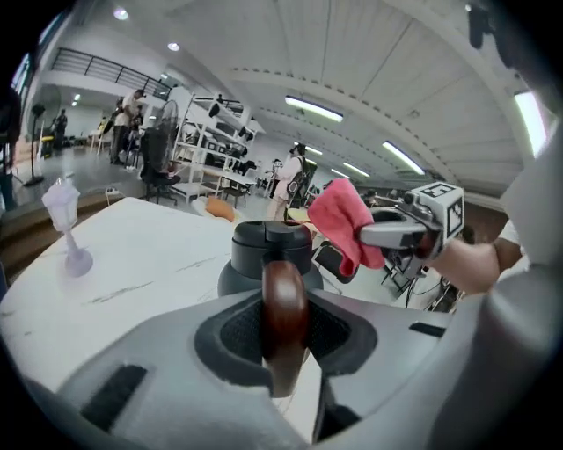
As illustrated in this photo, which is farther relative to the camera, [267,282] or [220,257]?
[220,257]

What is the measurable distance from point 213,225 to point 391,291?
11.020 feet

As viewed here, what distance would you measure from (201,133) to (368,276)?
411.3 centimetres

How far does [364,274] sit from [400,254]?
2.889 metres

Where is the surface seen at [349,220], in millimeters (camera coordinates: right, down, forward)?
(95, -4, 172)

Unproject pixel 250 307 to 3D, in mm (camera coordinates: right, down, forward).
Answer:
(-20, 53, 74)

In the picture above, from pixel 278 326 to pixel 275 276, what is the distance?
34 mm

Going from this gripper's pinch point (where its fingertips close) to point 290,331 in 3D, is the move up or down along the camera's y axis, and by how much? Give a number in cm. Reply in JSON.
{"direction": "down", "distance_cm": 1.9}

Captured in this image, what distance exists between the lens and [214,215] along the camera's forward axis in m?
1.536

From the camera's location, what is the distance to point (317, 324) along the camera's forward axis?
0.249 ft

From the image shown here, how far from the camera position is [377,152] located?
322.9 cm

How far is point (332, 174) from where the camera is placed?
4.896 meters

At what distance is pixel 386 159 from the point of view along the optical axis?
330.4 centimetres

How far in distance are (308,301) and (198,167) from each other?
2666 millimetres

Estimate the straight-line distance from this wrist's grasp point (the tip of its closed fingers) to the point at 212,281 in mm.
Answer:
265

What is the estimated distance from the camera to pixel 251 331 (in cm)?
7.3

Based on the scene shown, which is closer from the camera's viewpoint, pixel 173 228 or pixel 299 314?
pixel 299 314

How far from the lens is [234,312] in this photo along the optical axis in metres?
0.071

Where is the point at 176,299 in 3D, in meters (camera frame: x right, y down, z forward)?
(-0.213, 0.155, 0.205)

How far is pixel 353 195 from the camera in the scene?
0.522 feet

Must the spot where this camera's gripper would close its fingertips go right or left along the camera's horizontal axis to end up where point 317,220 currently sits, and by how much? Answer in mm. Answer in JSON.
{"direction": "right", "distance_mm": 41}

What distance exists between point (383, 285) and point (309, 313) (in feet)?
10.901

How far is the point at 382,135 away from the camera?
92.63 inches

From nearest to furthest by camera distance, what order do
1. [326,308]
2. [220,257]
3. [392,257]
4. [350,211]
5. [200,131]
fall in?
[326,308] → [350,211] → [392,257] → [220,257] → [200,131]

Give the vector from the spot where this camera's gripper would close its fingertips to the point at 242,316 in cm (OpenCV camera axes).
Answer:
(-3.2, 0.6, -3.9)

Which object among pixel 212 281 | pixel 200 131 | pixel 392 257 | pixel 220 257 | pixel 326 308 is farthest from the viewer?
pixel 200 131
